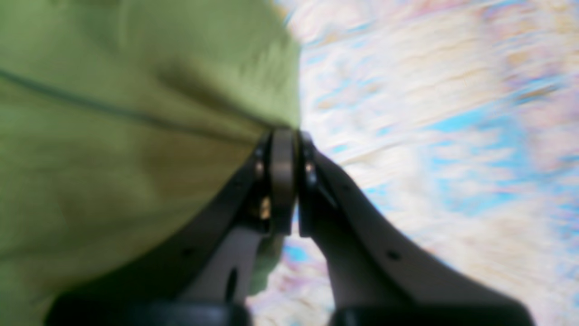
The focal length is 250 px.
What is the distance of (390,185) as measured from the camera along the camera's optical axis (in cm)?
21.0

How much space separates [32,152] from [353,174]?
23.2 cm

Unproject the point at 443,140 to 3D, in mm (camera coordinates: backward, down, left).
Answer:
(-220, -21, -137)

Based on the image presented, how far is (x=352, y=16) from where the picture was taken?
0.224 metres

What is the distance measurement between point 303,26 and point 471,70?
16.2 cm

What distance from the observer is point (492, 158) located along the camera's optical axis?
0.223 meters

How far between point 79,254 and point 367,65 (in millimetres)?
264

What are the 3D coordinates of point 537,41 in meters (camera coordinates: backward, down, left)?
(-0.243, -0.121, -0.247)

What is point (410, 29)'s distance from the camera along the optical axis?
22.9cm

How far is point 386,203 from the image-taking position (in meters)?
0.207

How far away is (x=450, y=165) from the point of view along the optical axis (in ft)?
0.715

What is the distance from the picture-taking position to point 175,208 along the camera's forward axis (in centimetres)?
17.4

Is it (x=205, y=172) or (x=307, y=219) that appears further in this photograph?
(x=205, y=172)

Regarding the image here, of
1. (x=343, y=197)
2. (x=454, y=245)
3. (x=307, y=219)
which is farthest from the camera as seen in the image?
(x=454, y=245)

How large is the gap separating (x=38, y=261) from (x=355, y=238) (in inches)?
8.40

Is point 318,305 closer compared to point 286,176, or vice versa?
point 286,176

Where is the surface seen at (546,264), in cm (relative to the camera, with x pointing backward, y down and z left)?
(-21.7, 9.0, -23.0)

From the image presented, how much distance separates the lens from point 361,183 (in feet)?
0.679

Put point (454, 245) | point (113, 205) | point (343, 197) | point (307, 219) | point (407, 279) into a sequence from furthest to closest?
point (454, 245) → point (113, 205) → point (307, 219) → point (343, 197) → point (407, 279)

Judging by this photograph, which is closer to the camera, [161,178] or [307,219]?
[307,219]

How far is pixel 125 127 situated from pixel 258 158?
0.130 meters

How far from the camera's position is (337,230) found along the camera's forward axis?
0.247 feet

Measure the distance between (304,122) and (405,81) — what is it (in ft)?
0.334
